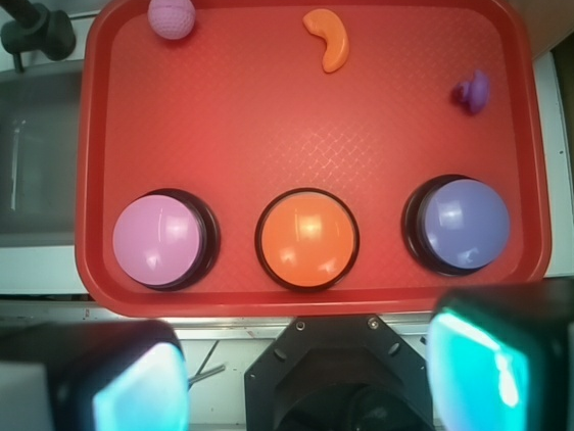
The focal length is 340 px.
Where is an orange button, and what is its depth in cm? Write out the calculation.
Location: (307, 238)
Opposite edges: (306, 188), (306, 290)
Size in pixels = 290 - 188 = 102 px
Actual size ≈ 8.1 cm
Distance from the camera = focal length * actual size / size in pixels = 340 * 8.1 / 102 = 27.0 cm
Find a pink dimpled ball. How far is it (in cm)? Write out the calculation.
Location: (172, 13)
Opposite edges: (147, 15), (195, 15)
Size in pixels = 195 - 147 = 48 px
Actual size ≈ 4.3 cm
Distance from the camera = focal length * actual size / size in pixels = 340 * 4.3 / 48 = 30.5 cm
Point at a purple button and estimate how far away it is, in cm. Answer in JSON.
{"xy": [465, 223], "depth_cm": 26.2}
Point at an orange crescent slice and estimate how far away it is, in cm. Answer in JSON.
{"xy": [329, 39], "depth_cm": 30.5}
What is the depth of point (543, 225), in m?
0.29
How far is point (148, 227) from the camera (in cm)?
25.6
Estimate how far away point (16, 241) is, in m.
0.30
